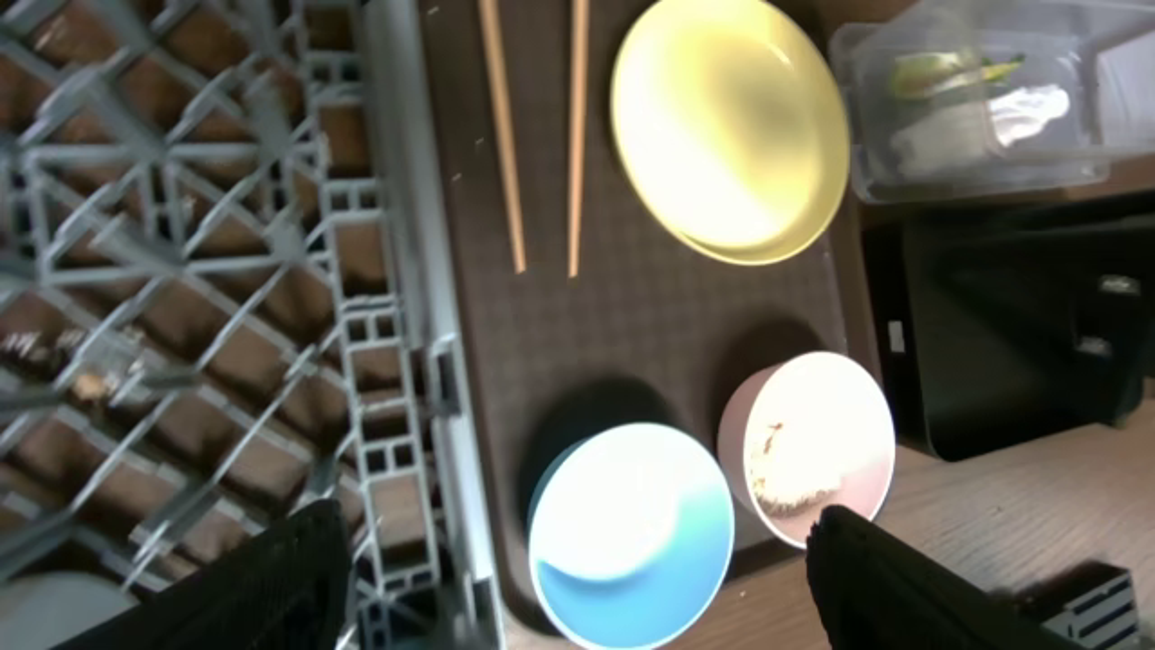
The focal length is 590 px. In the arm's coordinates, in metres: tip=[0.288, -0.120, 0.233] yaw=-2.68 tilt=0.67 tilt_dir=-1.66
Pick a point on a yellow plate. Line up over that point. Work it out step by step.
Yellow plate: pixel (728, 114)
Going straight down, the gripper lands at: (409, 428)
Offset right in the image ~ 0.202 m
Offset up in the image ~ 0.209 m
Image right, in the arm's axes = (cos(yaw), sin(yaw)) = (cos(-2.68), sin(-2.68)) = (-0.895, -0.445)
Image up, in the arm's axes = (-sin(yaw), cos(yaw)) = (0.445, -0.895)
Move = offset right * image right + offset up * image up = 0.202 * (-0.895, -0.445) + 0.209 * (0.445, -0.895) = (-0.088, -0.277) m
New position = tip + move = (0.288, -0.120) + (-0.088, -0.277) = (0.200, -0.397) m
Distance to move = sqrt((-0.088)**2 + (-0.277)**2) = 0.291 m
Lined up before moving (within 0.02 m)? 0.291 >= 0.02, so no
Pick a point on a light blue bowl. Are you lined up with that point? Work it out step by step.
Light blue bowl: pixel (632, 506)
Going straight down, the gripper lands at: (409, 428)
Offset right in the image ~ 0.133 m
Offset up in the image ~ -0.049 m
Image right, in the arm's axes = (cos(yaw), sin(yaw)) = (cos(-2.68), sin(-2.68)) = (-0.895, -0.445)
Image up, in the arm's axes = (-sin(yaw), cos(yaw)) = (0.445, -0.895)
Move = offset right * image right + offset up * image up = 0.133 * (-0.895, -0.445) + (-0.049) * (0.445, -0.895) = (-0.141, -0.015) m
New position = tip + move = (0.288, -0.120) + (-0.141, -0.015) = (0.147, -0.135) m
Distance to move = sqrt((-0.141)**2 + (-0.015)**2) = 0.142 m
Lined up (within 0.02 m)? 0.142 >= 0.02, so no
